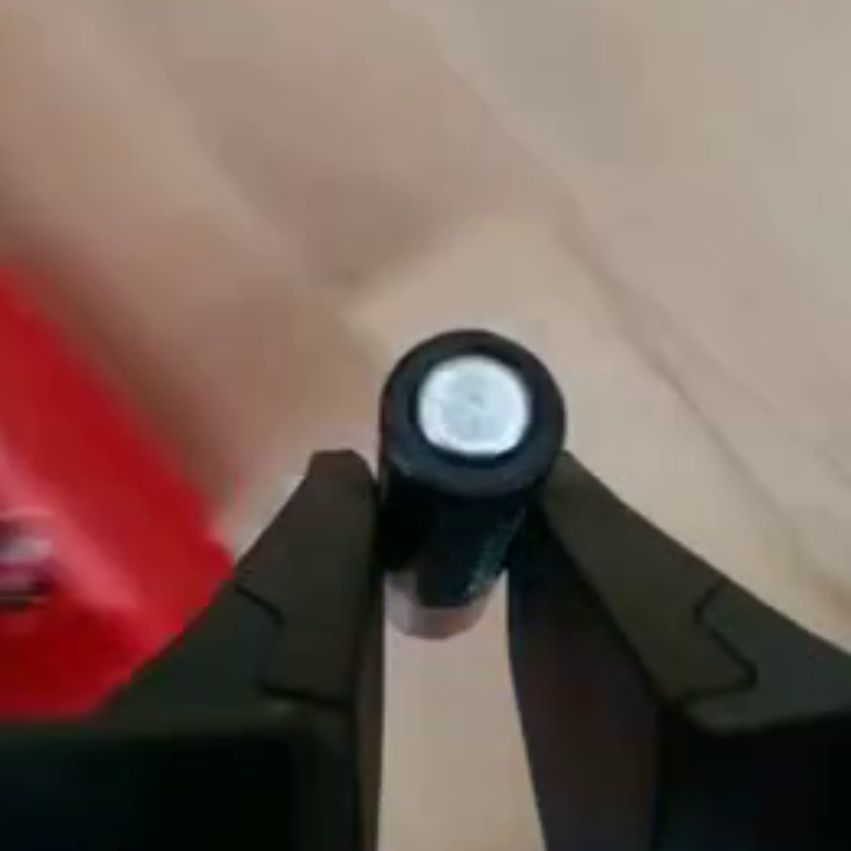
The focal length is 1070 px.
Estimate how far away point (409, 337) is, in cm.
21.3
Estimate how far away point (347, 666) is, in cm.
6.4
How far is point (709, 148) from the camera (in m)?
0.181
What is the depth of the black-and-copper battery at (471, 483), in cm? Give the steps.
Actual size: about 1.3 cm
Endpoints: (381, 478), (540, 488)
Size in pixels = sqrt((540 - 381)^2 + (488 - 478)^2) = 159 px
Depth = focal length * actual size / size in pixels = 1070 * 1.3 / 159 = 8.7 cm
